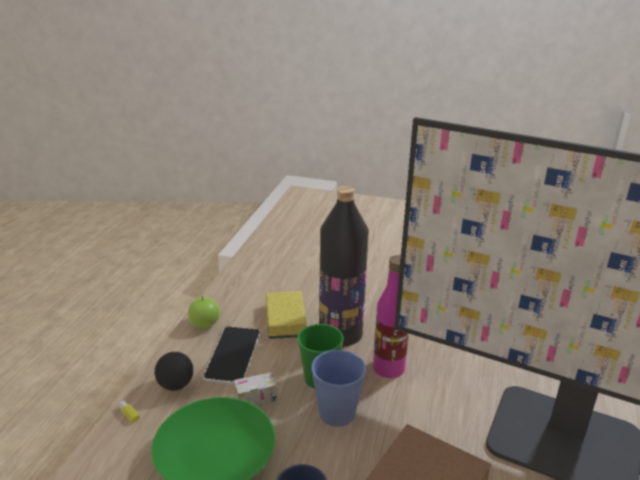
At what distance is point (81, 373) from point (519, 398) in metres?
1.755

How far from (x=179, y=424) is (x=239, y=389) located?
0.110 meters

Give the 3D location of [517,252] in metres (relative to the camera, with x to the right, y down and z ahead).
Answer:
(0.280, 0.018, 0.867)

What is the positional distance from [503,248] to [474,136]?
169 mm

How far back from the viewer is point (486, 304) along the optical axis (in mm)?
928

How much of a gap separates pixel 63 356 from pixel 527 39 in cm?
264.7

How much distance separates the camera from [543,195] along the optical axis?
0.814m

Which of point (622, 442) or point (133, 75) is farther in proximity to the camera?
point (133, 75)

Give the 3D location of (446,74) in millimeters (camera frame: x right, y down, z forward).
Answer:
(666, -872, 3218)

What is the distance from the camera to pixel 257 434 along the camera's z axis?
0.961m

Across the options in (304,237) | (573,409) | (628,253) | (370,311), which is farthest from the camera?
(304,237)

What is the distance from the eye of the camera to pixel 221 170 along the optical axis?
3474 mm

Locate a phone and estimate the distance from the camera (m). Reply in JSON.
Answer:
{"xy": [232, 355], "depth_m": 1.135}

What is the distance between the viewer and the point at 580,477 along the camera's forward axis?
90.2 cm

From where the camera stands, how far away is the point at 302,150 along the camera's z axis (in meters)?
3.419

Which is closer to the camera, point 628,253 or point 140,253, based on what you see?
point 628,253

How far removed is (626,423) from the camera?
99.7 centimetres

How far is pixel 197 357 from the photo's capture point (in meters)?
1.141

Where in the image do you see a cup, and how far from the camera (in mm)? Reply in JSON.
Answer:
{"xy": [338, 397], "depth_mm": 952}
